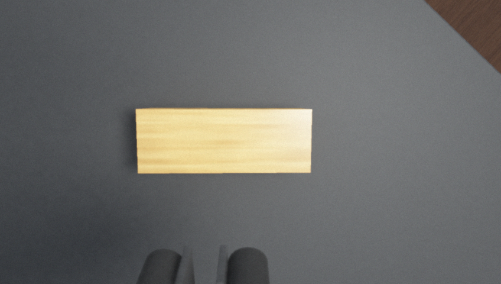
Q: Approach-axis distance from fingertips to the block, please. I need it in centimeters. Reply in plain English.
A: Around 11.5 centimetres forward.
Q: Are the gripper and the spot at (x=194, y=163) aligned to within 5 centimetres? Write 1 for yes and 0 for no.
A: 1
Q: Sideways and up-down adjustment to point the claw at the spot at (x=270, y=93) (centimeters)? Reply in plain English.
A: I'd say 2.8 centimetres to the right and 1.9 centimetres up.
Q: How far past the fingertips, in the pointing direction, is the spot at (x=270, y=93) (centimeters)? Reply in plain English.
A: Around 15.9 centimetres forward.
